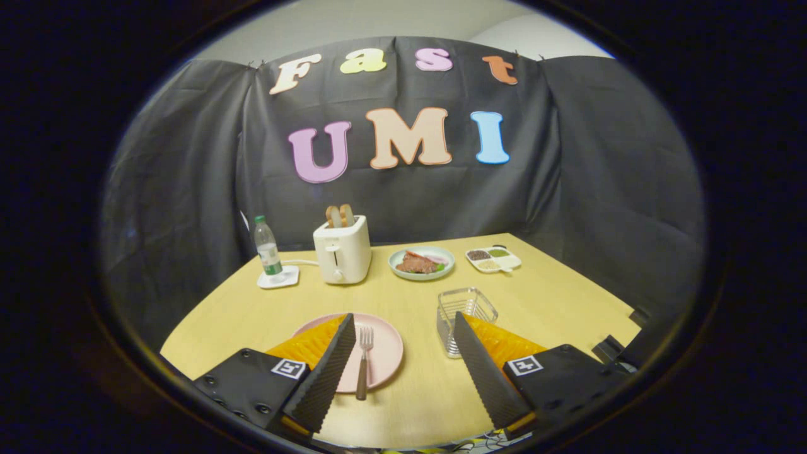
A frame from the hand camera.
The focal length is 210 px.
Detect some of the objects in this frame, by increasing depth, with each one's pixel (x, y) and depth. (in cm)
1. pink plate: [385, 356], 30.0 cm
2. metal wire basket: [470, 301], 34.1 cm
3. fork: [365, 333], 36.0 cm
4. clear plastic bottle: [265, 242], 51.0 cm
5. white toaster: [343, 254], 52.1 cm
6. white divided sauce dish: [491, 264], 59.1 cm
7. white coaster: [289, 275], 59.2 cm
8. cooked meat: [412, 262], 60.6 cm
9. light blue plate: [396, 258], 68.9 cm
10. colorful letter cutout: [427, 128], 77.2 cm
11. colorful letter cutout: [306, 168], 79.4 cm
12. colorful letter cutout: [492, 151], 80.9 cm

